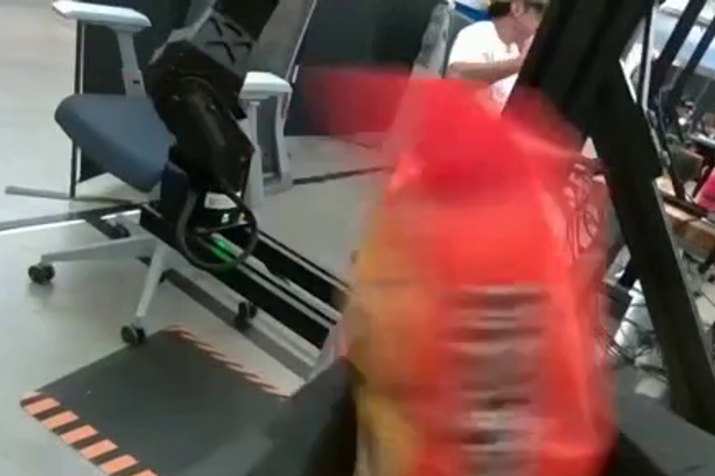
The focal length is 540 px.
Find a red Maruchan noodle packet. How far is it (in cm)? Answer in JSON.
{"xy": [471, 320], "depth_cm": 7.7}
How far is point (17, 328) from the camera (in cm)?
152.8
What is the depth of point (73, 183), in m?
2.320
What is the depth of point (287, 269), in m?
0.444
